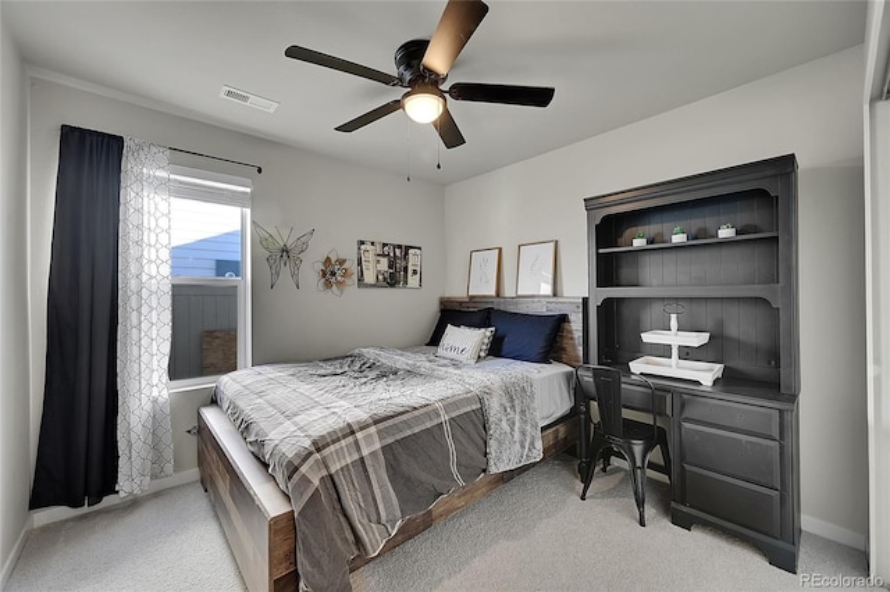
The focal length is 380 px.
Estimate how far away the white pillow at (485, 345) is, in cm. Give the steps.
Edge pixels: (489, 326), (484, 357)
Physical size ≈ 26.9 cm
Size in pixels = √((489 − 484)² + (357 − 326)²) = 31 px
Depth = focal length × physical size ÷ size in pixels = 380 × 26.9 ÷ 31 = 329.7 cm
